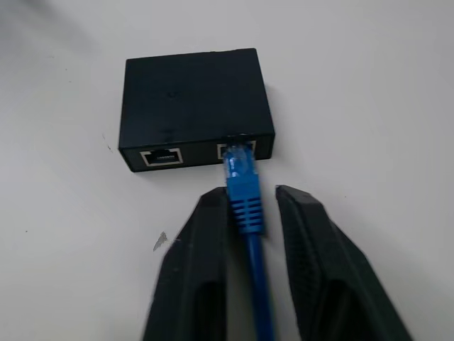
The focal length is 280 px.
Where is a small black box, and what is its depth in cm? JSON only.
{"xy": [193, 103], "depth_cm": 10.5}
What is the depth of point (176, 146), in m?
0.101
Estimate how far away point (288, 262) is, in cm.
8.3
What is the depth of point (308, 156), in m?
0.118
